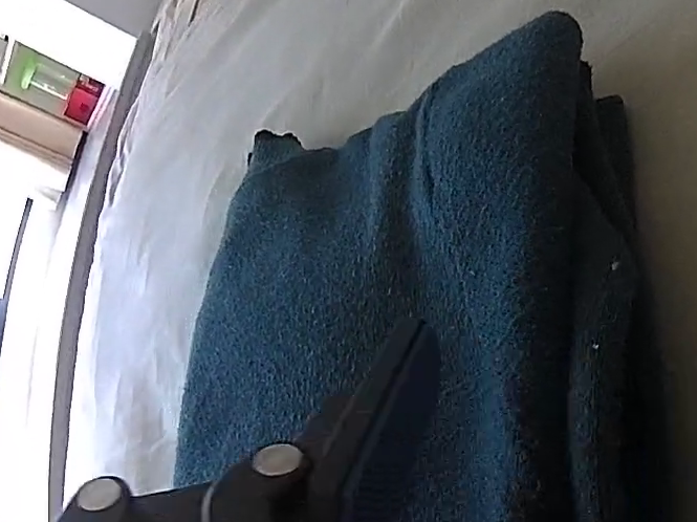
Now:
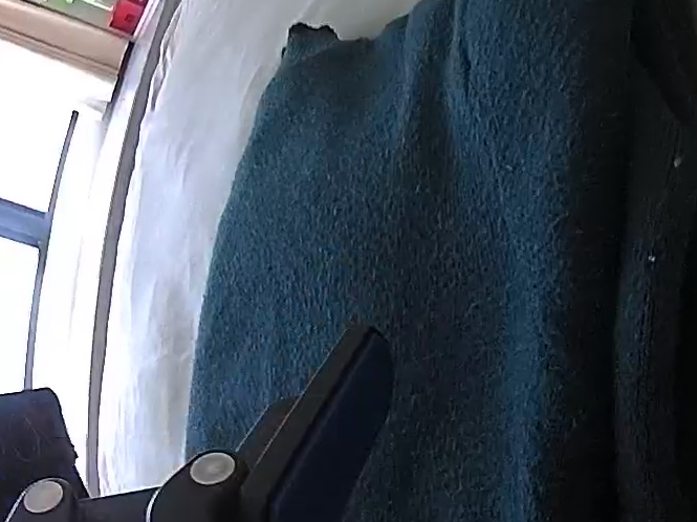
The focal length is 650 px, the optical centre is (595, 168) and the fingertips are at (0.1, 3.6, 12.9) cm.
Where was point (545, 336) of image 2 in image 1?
[510, 415]
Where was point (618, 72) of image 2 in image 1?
[564, 191]
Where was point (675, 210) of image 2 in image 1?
[614, 307]
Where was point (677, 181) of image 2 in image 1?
[615, 283]
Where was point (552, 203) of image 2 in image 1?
[511, 303]
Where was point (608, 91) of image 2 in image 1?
[556, 208]
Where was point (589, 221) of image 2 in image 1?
[542, 319]
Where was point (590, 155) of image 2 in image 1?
[542, 264]
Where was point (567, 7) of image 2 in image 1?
[518, 134]
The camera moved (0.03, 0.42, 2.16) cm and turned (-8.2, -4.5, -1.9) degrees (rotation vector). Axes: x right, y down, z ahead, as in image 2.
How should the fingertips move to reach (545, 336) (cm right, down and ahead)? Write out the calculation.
In image 1: (510, 415)
Lens distortion: too large to triangulate
Depth by eye ~ 13.0 cm
Right of the camera = (x - centre x) * depth / focal length = (545 - 595) * 13.0 / 650 = -1.0 cm
Down from the camera = (y - centre y) * depth / focal length = (336 - 168) * 13.0 / 650 = 3.4 cm
From the fingertips = (right, down, depth) - fingertips = (-1.0, 3.4, 13.0) - (0.1, 3.6, 12.9) = (-1.1, -0.2, 0.1) cm
Between the fingers? yes
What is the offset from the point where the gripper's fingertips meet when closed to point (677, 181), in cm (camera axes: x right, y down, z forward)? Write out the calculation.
In image 1: (615, 283)
Lens distortion: too large to triangulate
Depth by eye ~ 14.2 cm
Right of the camera = (x - centre x) * depth / focal length = (677 - 595) * 14.2 / 650 = 1.8 cm
Down from the camera = (y - centre y) * depth / focal length = (181 - 168) * 14.2 / 650 = 0.3 cm
From the fingertips = (right, down, depth) - fingertips = (1.8, 0.3, 14.2) - (0.1, 3.6, 12.9) = (1.7, -3.3, 1.3) cm
Between the fingers? no
